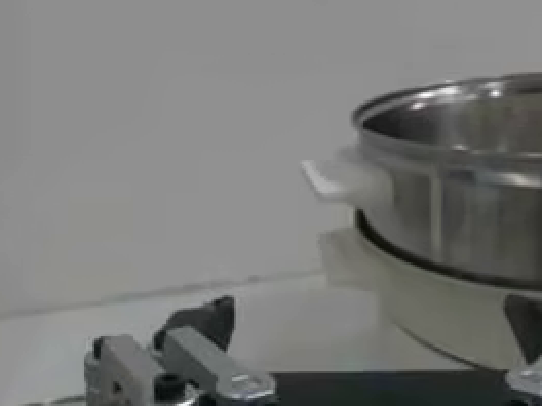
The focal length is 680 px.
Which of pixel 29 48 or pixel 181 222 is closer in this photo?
pixel 29 48

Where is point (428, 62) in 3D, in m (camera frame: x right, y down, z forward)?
(0.170, -0.152, 0.709)

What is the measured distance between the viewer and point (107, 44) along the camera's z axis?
0.674 meters

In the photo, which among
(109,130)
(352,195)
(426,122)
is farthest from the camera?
(109,130)

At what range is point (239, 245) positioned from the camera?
75.7 cm

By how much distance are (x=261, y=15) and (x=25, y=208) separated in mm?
312

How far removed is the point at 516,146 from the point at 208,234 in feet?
1.146

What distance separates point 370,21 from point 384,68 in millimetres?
53

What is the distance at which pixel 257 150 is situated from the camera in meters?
0.724

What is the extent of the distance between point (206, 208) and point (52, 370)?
0.713 feet

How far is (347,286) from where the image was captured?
1.442 feet

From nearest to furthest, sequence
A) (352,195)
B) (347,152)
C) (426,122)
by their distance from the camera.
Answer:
(352,195), (347,152), (426,122)

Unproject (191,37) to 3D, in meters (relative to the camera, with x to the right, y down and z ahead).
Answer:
(-0.078, -0.167, 0.679)

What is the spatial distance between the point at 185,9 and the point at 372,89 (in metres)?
0.211

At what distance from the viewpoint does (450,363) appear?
399 mm

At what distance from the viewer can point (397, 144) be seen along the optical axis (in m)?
0.376

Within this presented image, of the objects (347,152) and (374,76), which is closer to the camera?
(347,152)

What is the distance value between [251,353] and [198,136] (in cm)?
23.2

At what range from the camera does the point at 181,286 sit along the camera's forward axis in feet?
2.510

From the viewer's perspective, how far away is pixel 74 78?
682 mm

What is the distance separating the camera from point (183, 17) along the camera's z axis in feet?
2.203

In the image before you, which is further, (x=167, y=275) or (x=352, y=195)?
(x=167, y=275)

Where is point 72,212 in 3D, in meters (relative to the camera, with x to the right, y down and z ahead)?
(-0.204, 0.008, 0.727)
